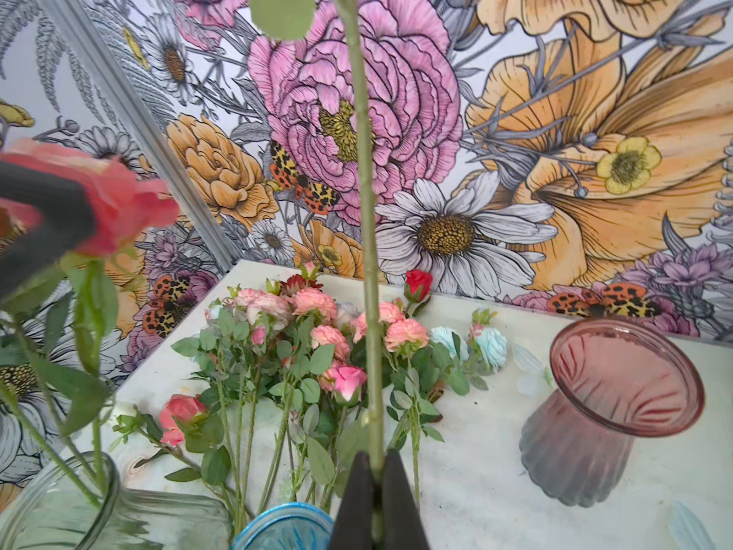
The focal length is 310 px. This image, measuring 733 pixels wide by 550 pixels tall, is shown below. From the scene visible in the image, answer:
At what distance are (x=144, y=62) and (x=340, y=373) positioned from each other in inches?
24.82

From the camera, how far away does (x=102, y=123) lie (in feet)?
2.063

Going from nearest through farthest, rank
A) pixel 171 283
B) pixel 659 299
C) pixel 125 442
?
pixel 659 299
pixel 125 442
pixel 171 283

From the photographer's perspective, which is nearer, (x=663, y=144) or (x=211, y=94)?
(x=663, y=144)

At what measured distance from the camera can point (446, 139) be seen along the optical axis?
43.9 cm

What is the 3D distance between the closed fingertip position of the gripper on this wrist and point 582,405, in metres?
0.227

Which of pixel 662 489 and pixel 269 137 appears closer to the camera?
pixel 662 489

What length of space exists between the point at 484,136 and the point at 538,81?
78 millimetres

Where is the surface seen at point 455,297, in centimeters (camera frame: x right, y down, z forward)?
(18.1, 4.4, 61.8)

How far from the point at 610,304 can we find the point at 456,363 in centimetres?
28.8

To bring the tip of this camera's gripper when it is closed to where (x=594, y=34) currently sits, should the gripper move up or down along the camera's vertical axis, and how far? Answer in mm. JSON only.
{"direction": "up", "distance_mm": 279}

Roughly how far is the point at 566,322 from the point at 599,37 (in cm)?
38.1

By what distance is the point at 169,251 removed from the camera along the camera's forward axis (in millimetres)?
764

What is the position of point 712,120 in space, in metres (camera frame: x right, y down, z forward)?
(0.356, -0.148, 0.312)

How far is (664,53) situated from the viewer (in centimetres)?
29.8

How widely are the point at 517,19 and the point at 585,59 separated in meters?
0.082

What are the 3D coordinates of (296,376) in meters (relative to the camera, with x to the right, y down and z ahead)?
(-0.109, 0.148, 0.478)

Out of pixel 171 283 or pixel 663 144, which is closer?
pixel 663 144

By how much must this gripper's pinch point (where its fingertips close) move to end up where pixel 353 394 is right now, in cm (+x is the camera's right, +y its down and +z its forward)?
(-2.1, 11.1, 35.5)

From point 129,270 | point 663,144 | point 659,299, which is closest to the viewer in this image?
point 663,144

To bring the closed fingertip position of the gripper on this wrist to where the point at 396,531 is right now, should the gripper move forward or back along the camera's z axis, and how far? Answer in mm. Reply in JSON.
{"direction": "back", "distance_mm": 31}

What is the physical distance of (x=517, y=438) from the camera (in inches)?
16.28

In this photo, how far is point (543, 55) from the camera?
33.8 cm

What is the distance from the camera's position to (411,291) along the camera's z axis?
596mm

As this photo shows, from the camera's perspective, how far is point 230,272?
0.833 metres

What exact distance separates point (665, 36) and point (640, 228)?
0.679ft

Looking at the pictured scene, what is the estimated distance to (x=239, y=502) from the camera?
42.3 centimetres
